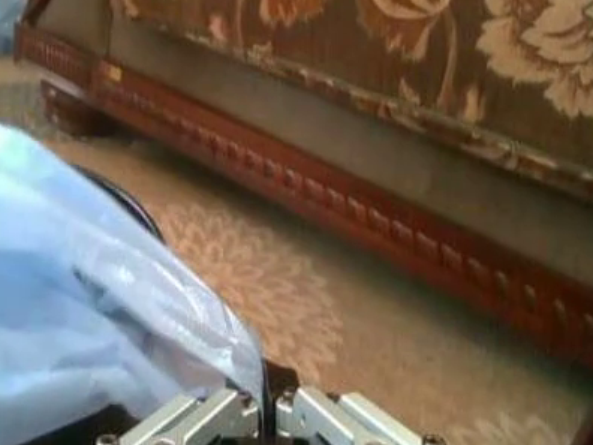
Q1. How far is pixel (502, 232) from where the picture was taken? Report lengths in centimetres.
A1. 79.2 centimetres.

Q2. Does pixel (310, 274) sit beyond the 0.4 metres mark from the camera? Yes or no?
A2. Yes.

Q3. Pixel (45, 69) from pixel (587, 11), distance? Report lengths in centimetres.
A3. 99.0 centimetres.

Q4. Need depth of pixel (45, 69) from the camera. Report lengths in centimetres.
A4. 102.5 centimetres.

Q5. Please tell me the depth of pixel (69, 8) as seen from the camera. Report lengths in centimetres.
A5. 97.8 centimetres.

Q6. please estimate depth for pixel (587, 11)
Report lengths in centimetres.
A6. 63.8 centimetres.

